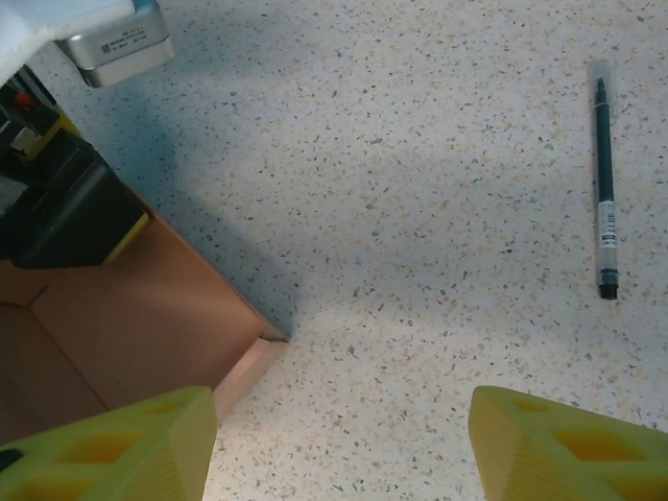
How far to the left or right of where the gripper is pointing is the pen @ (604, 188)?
Maybe 145 millimetres to the right.
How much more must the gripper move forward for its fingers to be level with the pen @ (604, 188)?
Around 148 millimetres forward.
